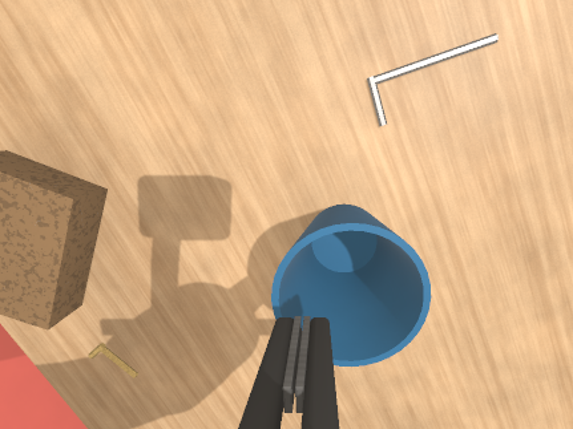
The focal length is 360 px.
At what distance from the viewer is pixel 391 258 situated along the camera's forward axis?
7.14 inches

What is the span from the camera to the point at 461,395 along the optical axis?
0.234m

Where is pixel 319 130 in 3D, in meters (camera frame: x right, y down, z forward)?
(0.020, -0.046, 0.204)

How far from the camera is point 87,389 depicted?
0.878 feet

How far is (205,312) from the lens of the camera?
0.791 feet

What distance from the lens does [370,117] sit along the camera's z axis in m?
0.199

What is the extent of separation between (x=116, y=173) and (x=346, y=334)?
0.160 metres

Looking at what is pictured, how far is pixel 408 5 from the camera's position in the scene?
18.4 centimetres

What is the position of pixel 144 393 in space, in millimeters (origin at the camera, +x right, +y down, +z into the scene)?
(-100, 130, 263)

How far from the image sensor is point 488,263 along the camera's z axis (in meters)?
0.209

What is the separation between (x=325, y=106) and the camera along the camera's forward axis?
20.1cm
